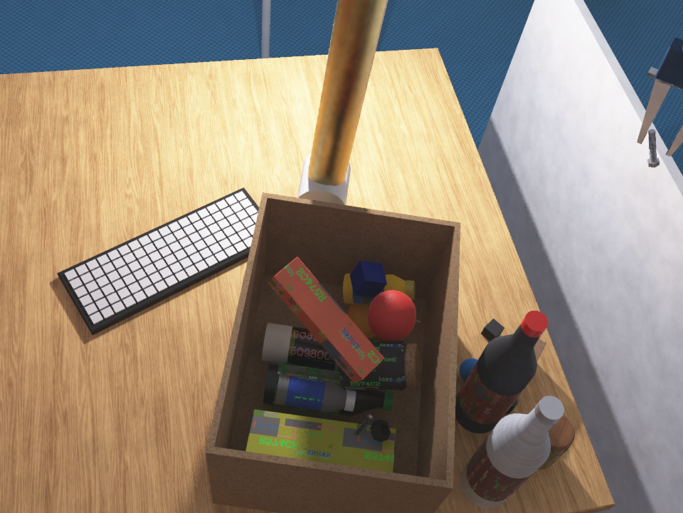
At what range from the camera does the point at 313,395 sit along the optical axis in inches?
42.24

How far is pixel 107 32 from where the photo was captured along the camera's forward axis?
8.969ft

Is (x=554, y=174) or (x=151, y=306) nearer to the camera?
(x=151, y=306)

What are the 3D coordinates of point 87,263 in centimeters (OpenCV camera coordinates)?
(-42.4, 1.1, 125.2)

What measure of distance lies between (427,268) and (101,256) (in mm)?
546

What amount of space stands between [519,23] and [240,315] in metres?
2.405

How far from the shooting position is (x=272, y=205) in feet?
3.693

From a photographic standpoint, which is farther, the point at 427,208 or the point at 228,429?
the point at 427,208

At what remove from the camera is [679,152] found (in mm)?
2701

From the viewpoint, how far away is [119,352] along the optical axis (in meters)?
1.189

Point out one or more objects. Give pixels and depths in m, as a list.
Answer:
- bolt [652,149]: 1.082 m

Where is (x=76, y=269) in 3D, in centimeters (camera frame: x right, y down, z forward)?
(-44.0, 2.2, 124.3)

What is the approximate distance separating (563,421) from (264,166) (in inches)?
27.93

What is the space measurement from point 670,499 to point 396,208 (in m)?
0.717

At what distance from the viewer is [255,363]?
119.9 centimetres

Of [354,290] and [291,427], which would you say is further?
[354,290]

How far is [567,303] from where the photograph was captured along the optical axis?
5.344ft

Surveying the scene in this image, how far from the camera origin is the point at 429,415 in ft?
3.581
